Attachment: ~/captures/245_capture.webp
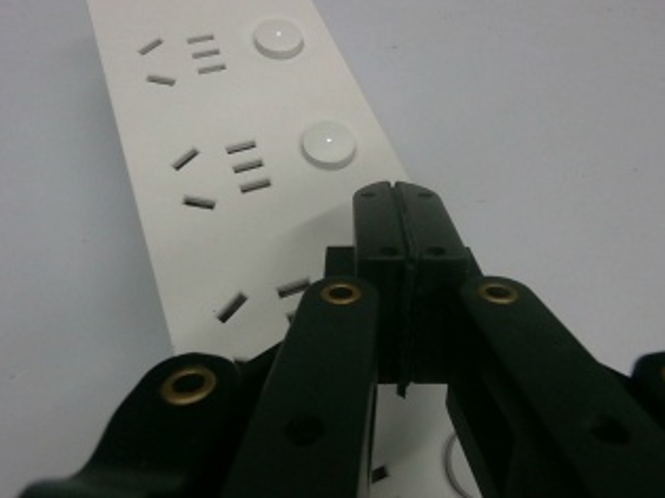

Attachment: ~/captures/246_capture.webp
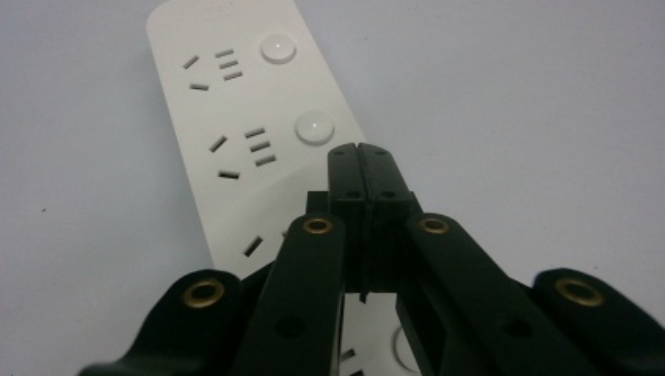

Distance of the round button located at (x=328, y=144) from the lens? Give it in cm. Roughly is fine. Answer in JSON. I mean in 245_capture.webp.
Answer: {"estimate_cm": 12}
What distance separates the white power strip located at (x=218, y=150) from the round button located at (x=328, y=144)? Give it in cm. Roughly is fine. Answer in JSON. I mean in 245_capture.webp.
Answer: {"estimate_cm": 3}
